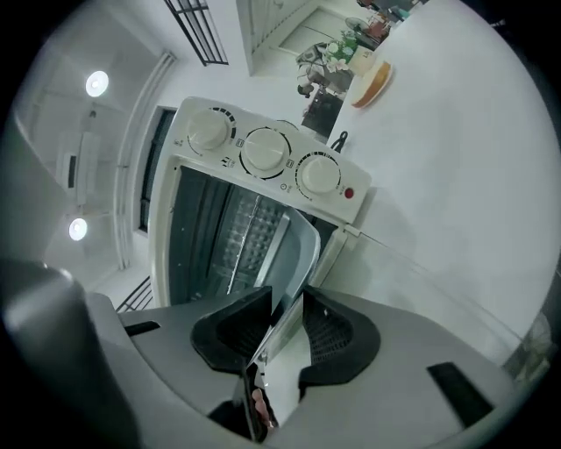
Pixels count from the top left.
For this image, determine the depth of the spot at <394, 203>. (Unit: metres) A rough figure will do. Approx. 0.13 m.
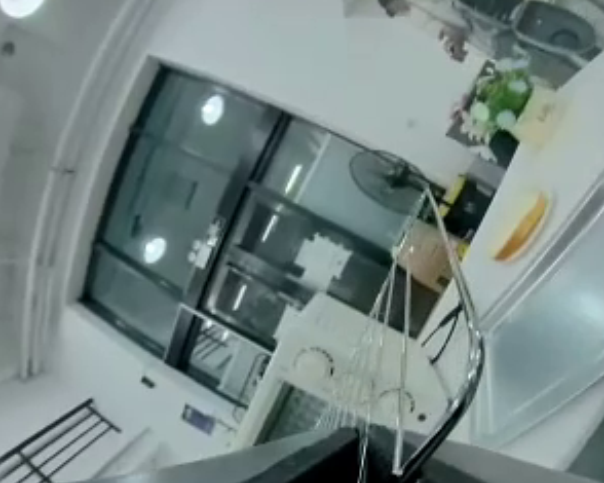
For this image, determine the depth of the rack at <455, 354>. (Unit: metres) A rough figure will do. Approx. 0.48 m.
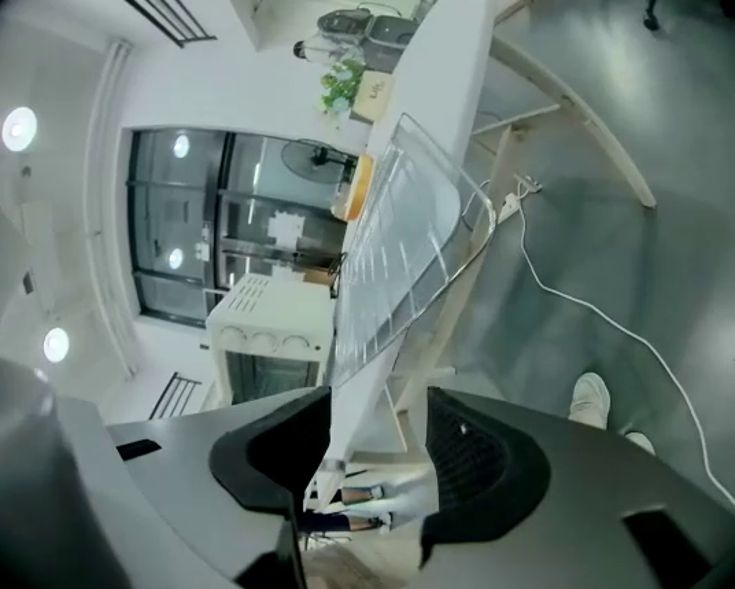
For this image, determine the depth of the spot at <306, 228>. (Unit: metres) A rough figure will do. Approx. 3.01 m.
